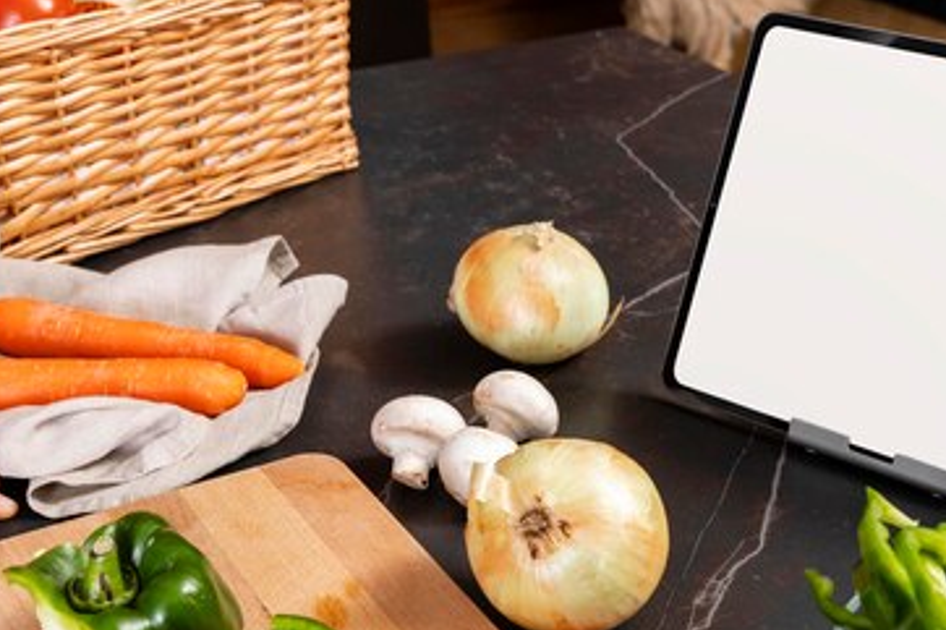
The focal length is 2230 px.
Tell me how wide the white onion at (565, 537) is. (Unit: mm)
84 millimeters
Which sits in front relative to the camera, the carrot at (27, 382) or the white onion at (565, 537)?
the white onion
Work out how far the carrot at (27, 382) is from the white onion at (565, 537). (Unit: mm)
348 millimeters
